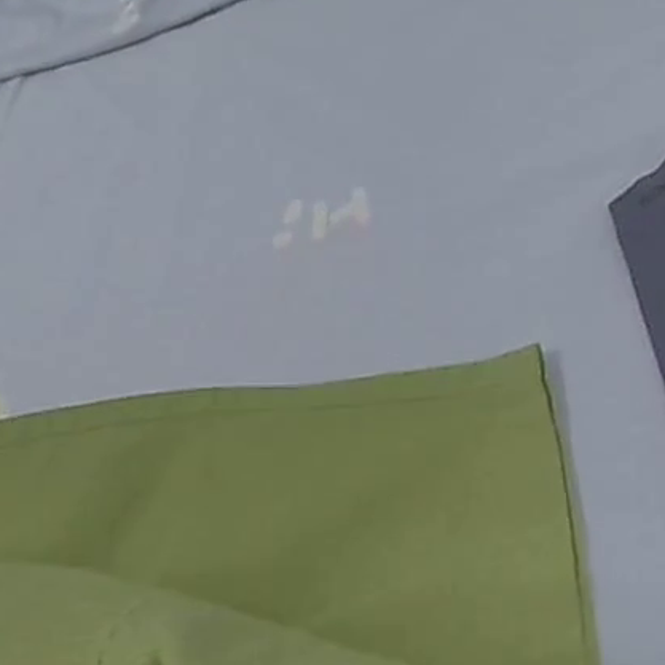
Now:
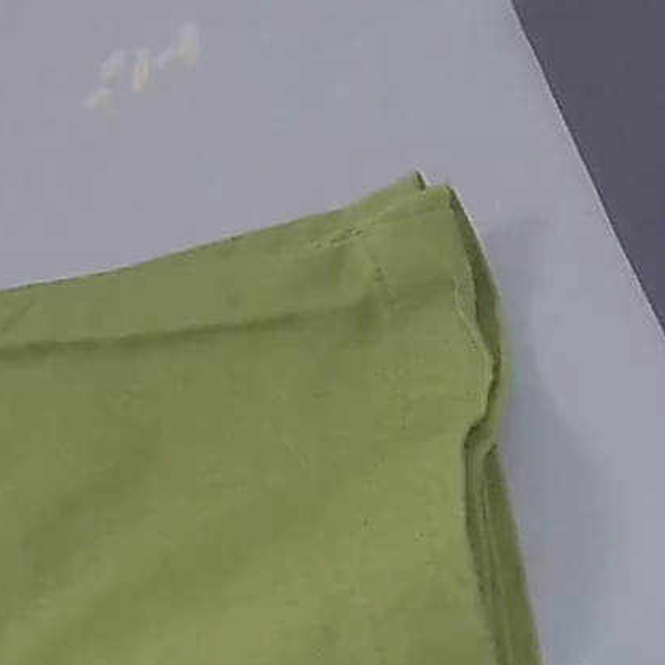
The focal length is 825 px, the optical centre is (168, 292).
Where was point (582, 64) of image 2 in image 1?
[658, 275]
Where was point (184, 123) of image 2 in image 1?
[357, 273]
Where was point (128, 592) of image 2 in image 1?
[324, 618]
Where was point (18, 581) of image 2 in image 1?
[238, 606]
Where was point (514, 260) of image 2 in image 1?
[599, 413]
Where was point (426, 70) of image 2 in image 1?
[545, 261]
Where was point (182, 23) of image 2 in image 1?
[352, 185]
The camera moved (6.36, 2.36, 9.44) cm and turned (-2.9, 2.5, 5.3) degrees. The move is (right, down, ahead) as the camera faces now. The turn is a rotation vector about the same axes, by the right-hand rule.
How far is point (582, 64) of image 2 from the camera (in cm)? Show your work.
In image 1: (658, 275)
Lens distortion: too large to triangulate
Depth by eye ~ 20.9 cm
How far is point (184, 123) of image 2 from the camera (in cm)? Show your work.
In image 1: (357, 273)
Lens distortion: small
Corrected for the turn = (357, 273) rotated by (2.9, -2.5, -5.3) degrees = (316, 216)
Disparity in x = 316 - 184 = 132 px
Pixels from centre = 316 - 168 = 148 px
Depth = (focal length * move right - pixels from centre * move ahead) / disparity = (825 * 6.36 - 148 * 9.44) / 132 = (5247 - 1397.12) / 132 = 3849.88 / 132 = 29.2 cm
